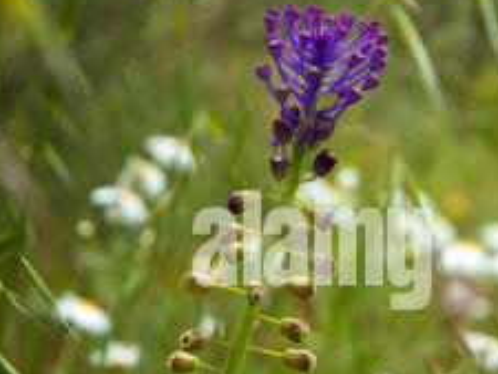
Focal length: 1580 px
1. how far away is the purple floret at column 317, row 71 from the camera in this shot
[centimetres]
33.7 centimetres.
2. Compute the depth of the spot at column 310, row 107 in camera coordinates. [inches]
13.4 inches.
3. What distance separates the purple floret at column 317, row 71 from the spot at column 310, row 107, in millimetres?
8 millimetres.
